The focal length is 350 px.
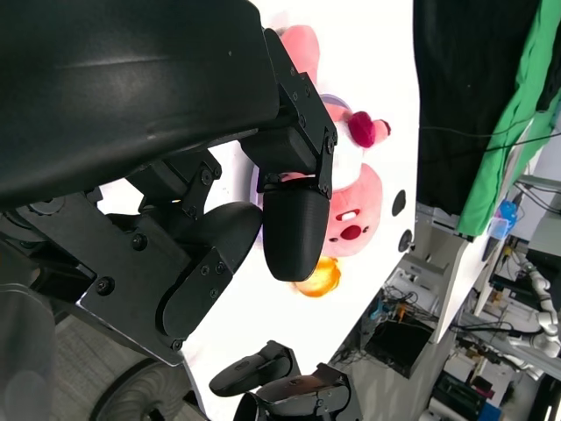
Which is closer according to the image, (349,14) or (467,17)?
(349,14)

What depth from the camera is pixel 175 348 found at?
9.7 cm

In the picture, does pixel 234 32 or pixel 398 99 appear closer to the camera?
pixel 234 32

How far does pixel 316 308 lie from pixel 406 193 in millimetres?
314

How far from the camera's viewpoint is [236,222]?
0.122m

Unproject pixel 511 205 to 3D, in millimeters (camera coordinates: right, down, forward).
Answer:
(876, -19, 1334)

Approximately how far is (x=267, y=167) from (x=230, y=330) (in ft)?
1.067

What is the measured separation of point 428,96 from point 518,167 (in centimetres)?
53.0

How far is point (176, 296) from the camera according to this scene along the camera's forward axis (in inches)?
3.74

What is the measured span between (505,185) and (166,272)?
1.214 m

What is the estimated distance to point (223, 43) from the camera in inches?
3.05

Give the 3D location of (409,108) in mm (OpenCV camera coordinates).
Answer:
(214, -176, 595)

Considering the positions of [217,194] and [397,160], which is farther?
[397,160]

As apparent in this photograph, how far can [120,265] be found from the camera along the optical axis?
0.084 metres

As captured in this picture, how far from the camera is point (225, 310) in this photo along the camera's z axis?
39.5 centimetres

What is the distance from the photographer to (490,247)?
1482mm

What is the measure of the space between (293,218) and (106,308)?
0.074 metres

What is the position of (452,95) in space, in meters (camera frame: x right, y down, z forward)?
(0.401, -0.276, 0.826)

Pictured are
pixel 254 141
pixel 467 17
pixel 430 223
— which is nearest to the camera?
pixel 254 141

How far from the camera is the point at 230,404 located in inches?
18.40

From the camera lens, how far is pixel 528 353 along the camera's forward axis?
6.929ft

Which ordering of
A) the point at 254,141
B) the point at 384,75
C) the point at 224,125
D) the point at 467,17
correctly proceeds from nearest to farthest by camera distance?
the point at 224,125
the point at 254,141
the point at 384,75
the point at 467,17

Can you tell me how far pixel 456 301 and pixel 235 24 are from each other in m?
1.543
